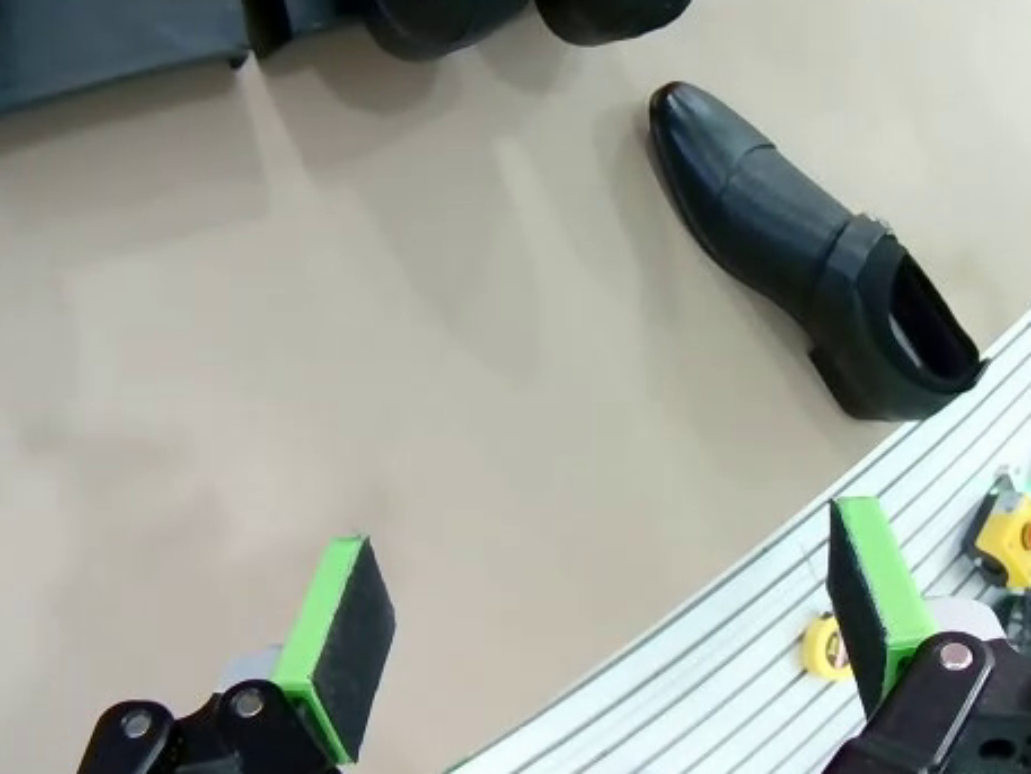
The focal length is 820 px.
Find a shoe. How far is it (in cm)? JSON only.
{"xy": [894, 355], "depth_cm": 46.8}
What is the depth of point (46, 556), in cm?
30.9
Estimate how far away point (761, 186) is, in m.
0.481
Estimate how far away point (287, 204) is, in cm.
39.8
